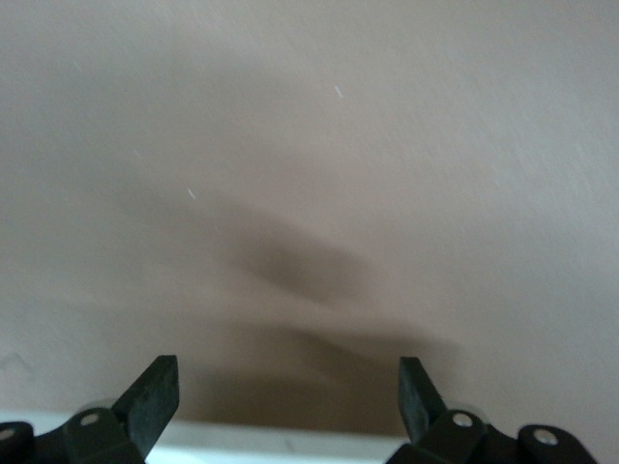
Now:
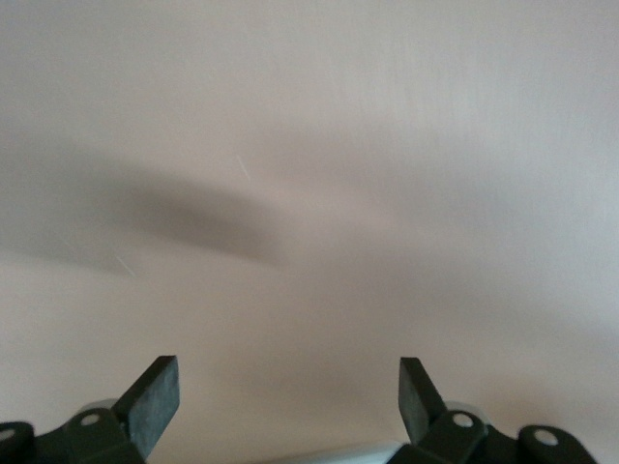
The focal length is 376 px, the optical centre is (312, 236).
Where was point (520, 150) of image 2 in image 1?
out of view
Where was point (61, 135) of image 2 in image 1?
[156, 24]
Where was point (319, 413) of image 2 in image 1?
[378, 437]
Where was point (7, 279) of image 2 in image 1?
[74, 183]
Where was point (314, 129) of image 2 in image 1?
[433, 46]
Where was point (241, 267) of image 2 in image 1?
[316, 213]
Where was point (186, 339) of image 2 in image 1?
[238, 295]
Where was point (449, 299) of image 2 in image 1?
[579, 313]
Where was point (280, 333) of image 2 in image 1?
[348, 313]
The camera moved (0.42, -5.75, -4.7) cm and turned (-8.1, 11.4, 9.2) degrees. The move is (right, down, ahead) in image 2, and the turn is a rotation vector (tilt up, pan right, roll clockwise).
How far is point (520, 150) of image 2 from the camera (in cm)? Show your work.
In image 1: out of view, so can't triangulate
Depth by eye ~ 24.0 cm
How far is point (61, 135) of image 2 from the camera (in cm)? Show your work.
In image 1: (156, 24)
Lens distortion: small
Corrected for the turn = (156, 24) rotated by (8.1, -11.4, -9.2) degrees = (-10, -45)
Parallax in y = -45 - 135 = -180 px
Pixels from centre = -45 - 236 = -281 px
Depth = (focal length * move down - pixels from centre * move ahead) / parallax = (376 * (-5.75) - (-281) * (-4.7)) / (-180) = (-2162 - 1320.7) / (-180) = -3482.7 / (-180) = 19.3 cm
